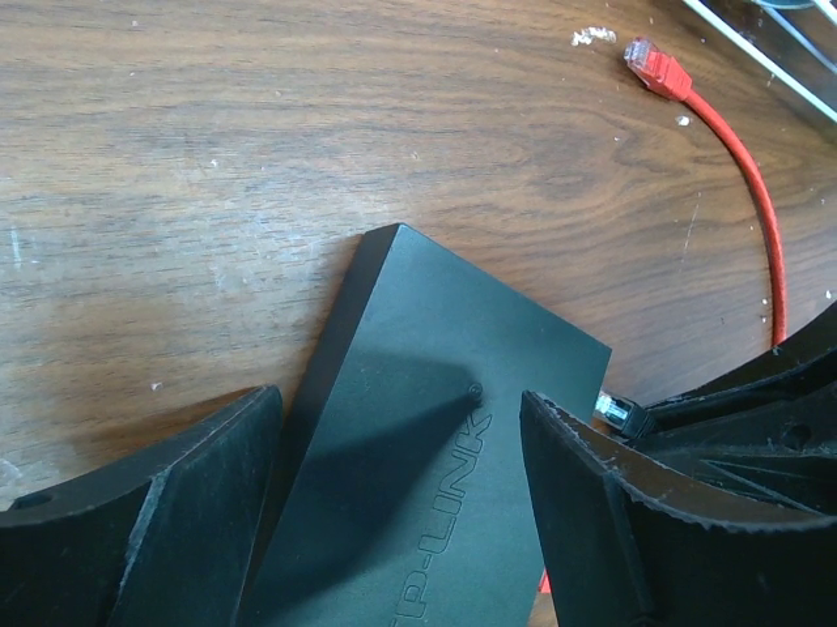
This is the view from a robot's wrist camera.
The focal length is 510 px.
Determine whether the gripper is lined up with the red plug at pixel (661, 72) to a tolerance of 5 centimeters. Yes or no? No
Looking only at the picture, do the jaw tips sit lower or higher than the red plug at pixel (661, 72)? Lower
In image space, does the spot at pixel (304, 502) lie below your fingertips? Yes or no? Yes
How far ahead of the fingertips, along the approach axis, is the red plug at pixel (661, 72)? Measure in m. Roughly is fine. 0.15
